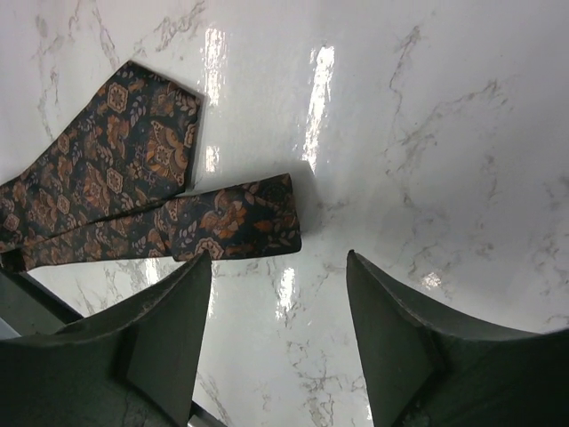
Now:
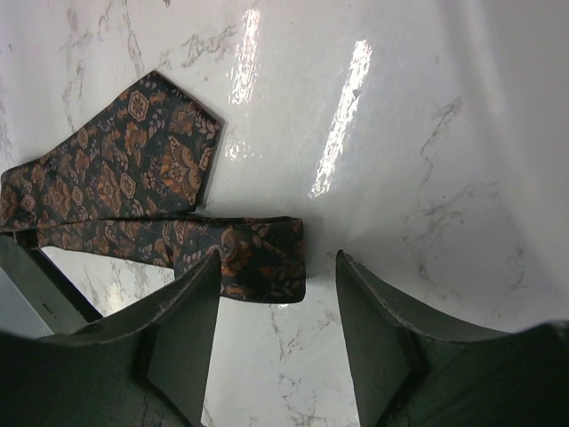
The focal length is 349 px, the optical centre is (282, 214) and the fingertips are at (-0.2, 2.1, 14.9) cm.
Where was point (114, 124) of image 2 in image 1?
[94, 122]
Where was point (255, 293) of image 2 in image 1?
[254, 248]
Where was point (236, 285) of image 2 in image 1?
[234, 245]
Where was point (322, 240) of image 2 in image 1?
[311, 193]
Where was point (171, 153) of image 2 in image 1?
[155, 137]
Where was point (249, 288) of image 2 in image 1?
[247, 245]
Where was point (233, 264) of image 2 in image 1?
[229, 225]
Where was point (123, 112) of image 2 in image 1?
[102, 107]
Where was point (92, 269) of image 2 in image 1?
[86, 282]
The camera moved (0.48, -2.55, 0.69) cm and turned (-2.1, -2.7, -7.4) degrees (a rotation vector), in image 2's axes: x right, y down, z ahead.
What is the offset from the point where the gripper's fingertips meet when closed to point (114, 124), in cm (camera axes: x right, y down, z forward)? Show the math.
Same point in image 1: (94, 122)
Lens distortion: small
With the camera's turn undone = (94, 122) rotated by (2.1, 2.7, 7.4) degrees = (127, 88)
Disparity in y = 88 - 124 = -36 px
Pixels from centre = 88 - 214 = -126 px
Depth = (focal length * move down - pixels from centre * move ahead) / disparity = (349 * (-2.55) - (-126) * 0.69) / (-36) = (-889.95 - (-86.94)) / (-36) = -803.01 / (-36) = 22.3 cm
Right of the camera ~ -10.9 cm
Down from the camera ~ -5.8 cm
From the fingertips = (right, down, depth) - fingertips = (-10.9, -5.8, 22.3) - (-0.2, 2.1, 14.9) = (-10.7, -7.9, 7.4) cm
If I closed now, would that point be between the fingertips? no
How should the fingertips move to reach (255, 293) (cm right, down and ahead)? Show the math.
Same point in image 1: (254, 248)
Lens distortion: small
With the camera's turn undone = (254, 248) rotated by (2.1, 2.7, 7.4) degrees = (267, 232)
Disparity in y = 232 - 293 = -61 px
Pixels from centre = 232 - 214 = 18 px
Depth = (focal length * move down - pixels from centre * move ahead) / disparity = (349 * (-2.55) - 18 * 0.69) / (-61) = (-889.95 - 12.42) / (-61) = -902.37 / (-61) = 14.8 cm
Right of the camera = (x - centre x) * depth / focal length = (255 - 282) * 14.8 / 349 = -1.1 cm
Down from the camera = (y - centre y) * depth / focal length = (293 - 214) * 14.8 / 349 = 3.4 cm
From the fingertips = (right, down, depth) - fingertips = (-1.1, 3.4, 14.8) - (-0.2, 2.1, 14.9) = (-0.9, 1.3, -0.1) cm
If I closed now, would that point be between the fingertips? yes
